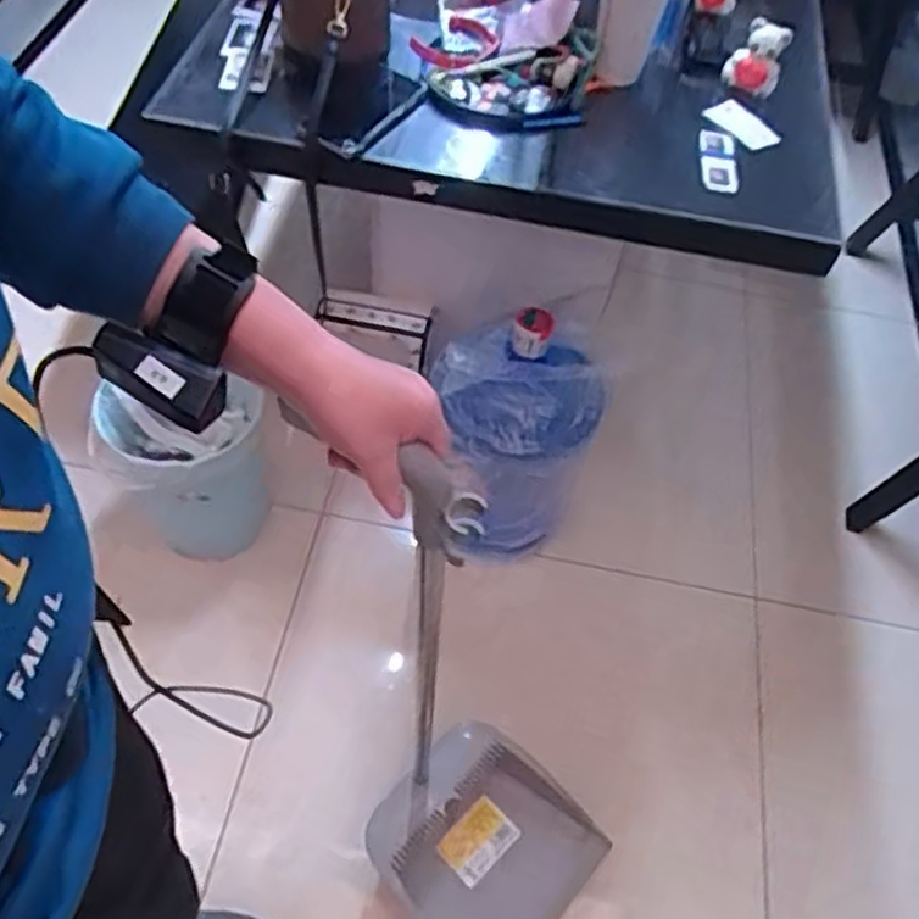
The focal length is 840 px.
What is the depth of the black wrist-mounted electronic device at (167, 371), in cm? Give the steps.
Edge pixels: (92, 347), (224, 410)
Physical size ≈ 7.7 cm
Size in pixels = √((224 − 92)² + (410 − 347)²) = 146 px
Distance = focal length × physical size ÷ size in pixels = 840 × 7.7 ÷ 146 = 44.3 cm
